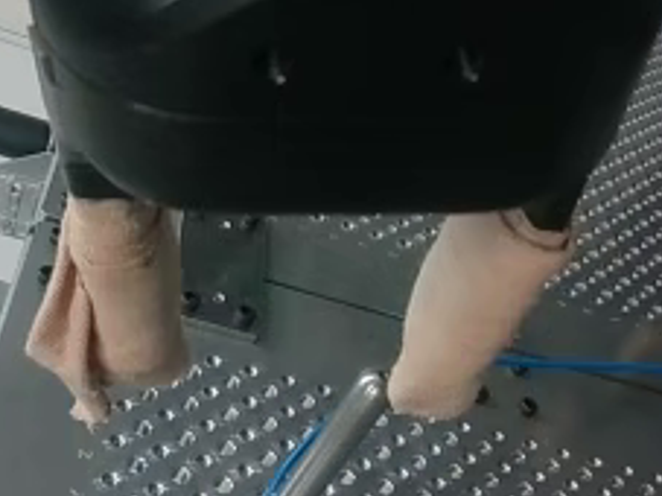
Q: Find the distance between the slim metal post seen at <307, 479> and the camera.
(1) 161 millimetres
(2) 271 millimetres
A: (2) 271 millimetres
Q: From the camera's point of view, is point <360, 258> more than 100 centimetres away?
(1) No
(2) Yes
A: (1) No
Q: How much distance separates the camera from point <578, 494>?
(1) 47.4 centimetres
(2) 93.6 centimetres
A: (1) 47.4 centimetres
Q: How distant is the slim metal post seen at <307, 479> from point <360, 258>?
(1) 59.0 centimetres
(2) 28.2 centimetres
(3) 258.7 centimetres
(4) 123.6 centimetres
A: (2) 28.2 centimetres
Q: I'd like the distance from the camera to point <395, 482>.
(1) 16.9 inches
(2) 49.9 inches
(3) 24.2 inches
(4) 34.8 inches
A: (1) 16.9 inches
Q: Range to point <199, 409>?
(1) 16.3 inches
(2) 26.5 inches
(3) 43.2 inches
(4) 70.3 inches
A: (1) 16.3 inches
